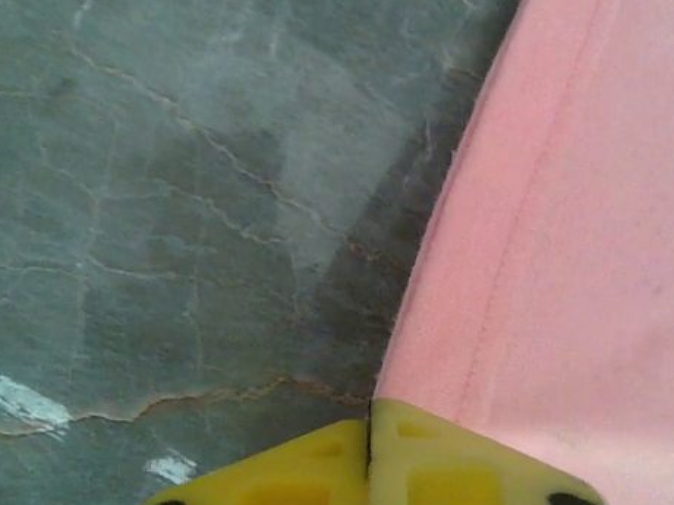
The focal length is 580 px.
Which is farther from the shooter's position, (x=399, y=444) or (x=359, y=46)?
(x=359, y=46)

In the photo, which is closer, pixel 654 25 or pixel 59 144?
pixel 59 144

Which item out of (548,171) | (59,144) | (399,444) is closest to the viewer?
(399,444)

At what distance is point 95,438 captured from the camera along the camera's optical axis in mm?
126

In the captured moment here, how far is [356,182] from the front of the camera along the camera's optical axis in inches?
5.17

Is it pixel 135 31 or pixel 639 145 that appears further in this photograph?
pixel 639 145

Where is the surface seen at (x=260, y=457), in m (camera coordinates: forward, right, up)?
(0.077, -0.010, -0.027)

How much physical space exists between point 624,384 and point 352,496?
110mm

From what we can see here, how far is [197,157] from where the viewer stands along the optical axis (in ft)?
0.405

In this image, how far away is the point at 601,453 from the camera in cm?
14.9

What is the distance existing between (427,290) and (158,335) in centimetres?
6.0

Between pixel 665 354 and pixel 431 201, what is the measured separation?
78 millimetres

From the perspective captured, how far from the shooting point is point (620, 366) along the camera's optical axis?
14.8 centimetres

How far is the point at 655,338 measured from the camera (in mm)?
150

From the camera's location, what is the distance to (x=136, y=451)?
12.8 centimetres

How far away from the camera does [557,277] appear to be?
0.141 metres

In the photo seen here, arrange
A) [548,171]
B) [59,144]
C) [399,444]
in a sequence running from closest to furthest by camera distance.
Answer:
[399,444], [59,144], [548,171]

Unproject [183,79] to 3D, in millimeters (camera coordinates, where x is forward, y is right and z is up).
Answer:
(121, -32, 37)

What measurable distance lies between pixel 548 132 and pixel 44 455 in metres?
0.134

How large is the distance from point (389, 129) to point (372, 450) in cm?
7.7

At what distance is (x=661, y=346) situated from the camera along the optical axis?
0.151 meters

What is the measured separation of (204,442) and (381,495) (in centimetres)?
7.5

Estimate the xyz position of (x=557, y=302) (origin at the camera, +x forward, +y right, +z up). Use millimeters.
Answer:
(142, 55, -12)
